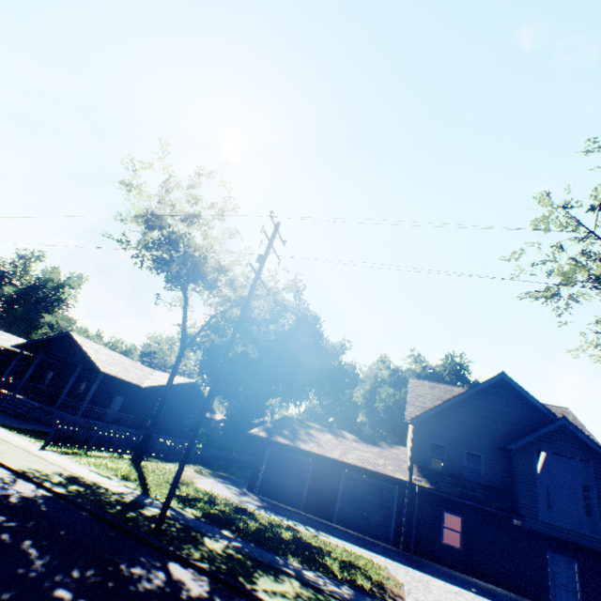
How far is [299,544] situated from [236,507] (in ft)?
13.6

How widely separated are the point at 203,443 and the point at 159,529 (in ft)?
125

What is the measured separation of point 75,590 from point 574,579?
21654 millimetres

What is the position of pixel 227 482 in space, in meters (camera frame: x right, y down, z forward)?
(-5.17, 12.91, 21.34)

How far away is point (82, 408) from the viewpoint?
21406 millimetres

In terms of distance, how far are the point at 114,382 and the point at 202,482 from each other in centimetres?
1513

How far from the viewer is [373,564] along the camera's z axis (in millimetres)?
12391

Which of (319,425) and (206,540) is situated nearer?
(206,540)

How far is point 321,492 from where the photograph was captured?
63.4 feet

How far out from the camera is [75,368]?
98.8 ft

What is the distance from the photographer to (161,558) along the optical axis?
301 inches

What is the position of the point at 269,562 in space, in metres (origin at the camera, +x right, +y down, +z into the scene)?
(-0.93, 7.98, 9.13)

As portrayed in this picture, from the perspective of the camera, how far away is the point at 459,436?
18.9 m

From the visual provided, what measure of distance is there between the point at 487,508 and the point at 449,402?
18.8 feet

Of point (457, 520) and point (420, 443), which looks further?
point (457, 520)

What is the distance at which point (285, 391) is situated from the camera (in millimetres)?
54938

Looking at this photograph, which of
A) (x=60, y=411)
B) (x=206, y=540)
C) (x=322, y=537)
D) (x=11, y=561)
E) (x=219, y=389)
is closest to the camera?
(x=11, y=561)

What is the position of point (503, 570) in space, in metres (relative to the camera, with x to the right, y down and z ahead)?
(10.50, 13.95, 15.52)

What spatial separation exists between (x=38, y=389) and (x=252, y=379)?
85.5 feet

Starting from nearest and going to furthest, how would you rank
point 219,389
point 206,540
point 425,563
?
point 206,540
point 425,563
point 219,389

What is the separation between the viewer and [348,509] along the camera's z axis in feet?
60.9

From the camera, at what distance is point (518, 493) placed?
16000 millimetres

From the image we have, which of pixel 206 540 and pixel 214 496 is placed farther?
pixel 214 496
